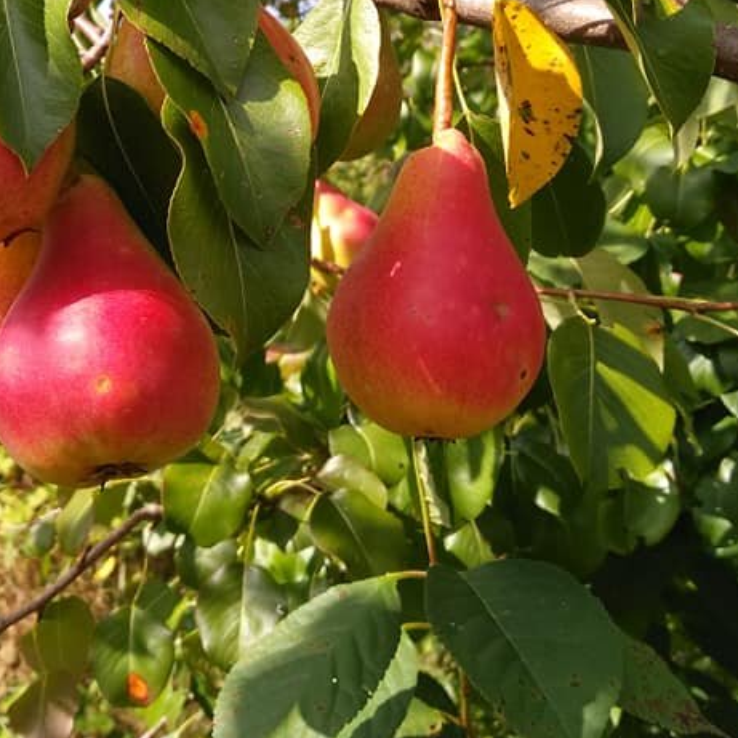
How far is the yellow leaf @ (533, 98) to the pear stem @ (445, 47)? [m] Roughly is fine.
0.05 m.
